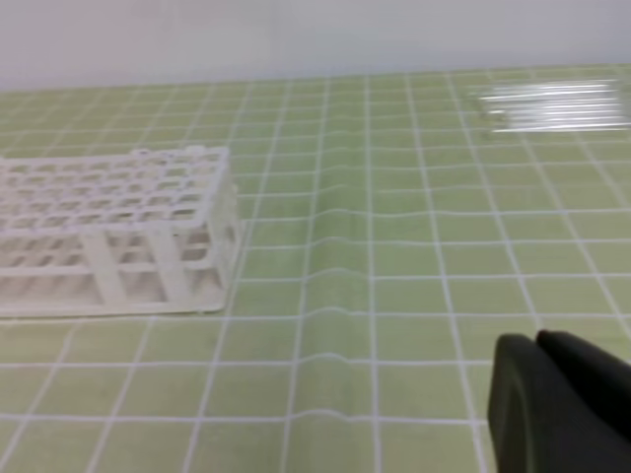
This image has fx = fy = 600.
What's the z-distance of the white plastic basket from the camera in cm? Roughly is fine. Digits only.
34
